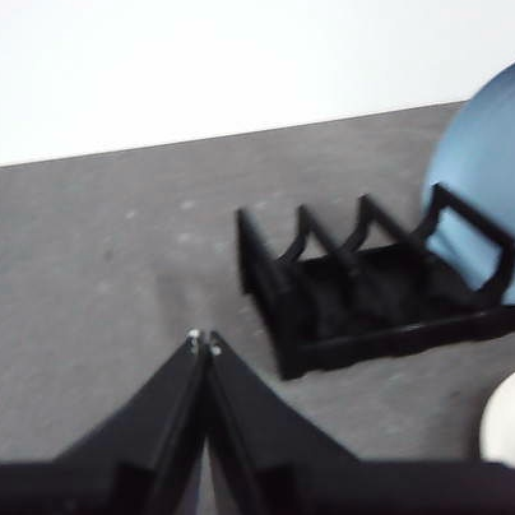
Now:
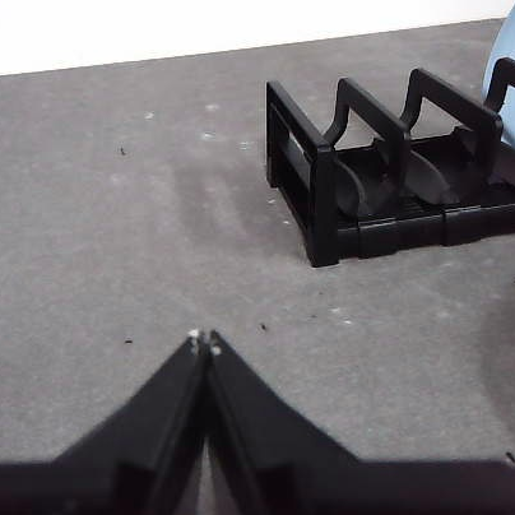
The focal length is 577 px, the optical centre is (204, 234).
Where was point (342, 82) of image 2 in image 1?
[301, 208]
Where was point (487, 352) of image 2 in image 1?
hidden
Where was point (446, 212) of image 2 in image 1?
[392, 329]
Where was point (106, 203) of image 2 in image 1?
[96, 313]
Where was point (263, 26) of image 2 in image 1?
[233, 116]
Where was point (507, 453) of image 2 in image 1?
out of view
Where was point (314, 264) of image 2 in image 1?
[283, 377]
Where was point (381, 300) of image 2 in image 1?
[340, 414]
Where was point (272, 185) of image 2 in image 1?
[244, 292]
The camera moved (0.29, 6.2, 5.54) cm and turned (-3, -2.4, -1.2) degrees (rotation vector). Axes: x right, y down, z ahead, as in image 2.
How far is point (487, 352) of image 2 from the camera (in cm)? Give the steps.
In image 1: hidden, so can't triangulate
Depth by eye: about 28.2 cm
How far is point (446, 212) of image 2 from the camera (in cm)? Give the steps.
In image 1: (392, 329)
Lens distortion: small
Without the rotation = (392, 329) rotated by (3, 2.4, 1.2) degrees = (416, 304)
Disparity in y = 304 - 212 = 92 px
Pixels from centre = 304 - 234 = 70 px
Depth = (focal length * move down - pixels from centre * move ahead) / disparity = (577 * 6.2 - 70 * 5.54) / 92 = (3577.4 - 387.8) / 92 = 3189.6 / 92 = 34.7 cm
